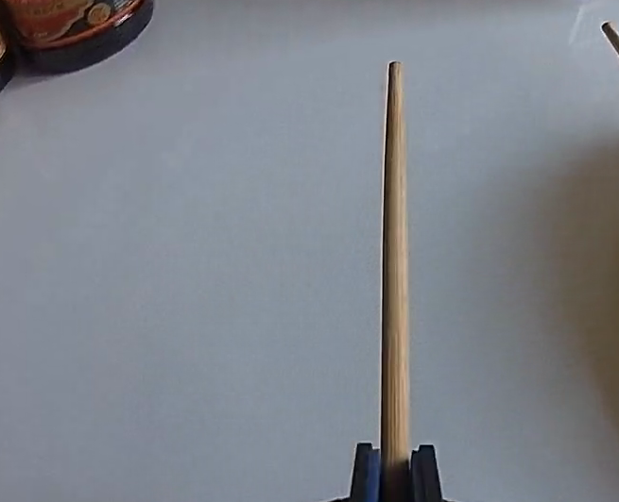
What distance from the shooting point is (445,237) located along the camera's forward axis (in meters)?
0.271

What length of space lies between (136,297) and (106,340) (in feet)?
0.080

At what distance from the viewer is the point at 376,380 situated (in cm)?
23.4

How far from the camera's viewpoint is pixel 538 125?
31.1cm

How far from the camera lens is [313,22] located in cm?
36.7

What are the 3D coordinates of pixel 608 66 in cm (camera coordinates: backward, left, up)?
(-34.4, -19.7, 13.2)

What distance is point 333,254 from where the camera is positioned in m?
0.268

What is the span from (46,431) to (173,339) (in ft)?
0.235

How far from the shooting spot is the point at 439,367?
0.236 meters

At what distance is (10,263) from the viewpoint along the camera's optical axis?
27.6 cm

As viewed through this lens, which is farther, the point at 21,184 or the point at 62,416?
the point at 21,184

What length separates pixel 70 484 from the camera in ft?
0.705

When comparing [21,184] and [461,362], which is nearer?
[461,362]

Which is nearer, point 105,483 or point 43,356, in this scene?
point 105,483

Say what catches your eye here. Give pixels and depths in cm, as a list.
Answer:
- white counter [65, 298]: 26.3 cm
- wooden chopstick [393, 251]: 15.2 cm

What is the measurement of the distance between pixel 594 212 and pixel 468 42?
0.147m

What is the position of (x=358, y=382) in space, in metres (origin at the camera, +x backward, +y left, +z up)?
(-0.234, -0.020, -0.054)

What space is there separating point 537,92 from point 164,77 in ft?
0.746
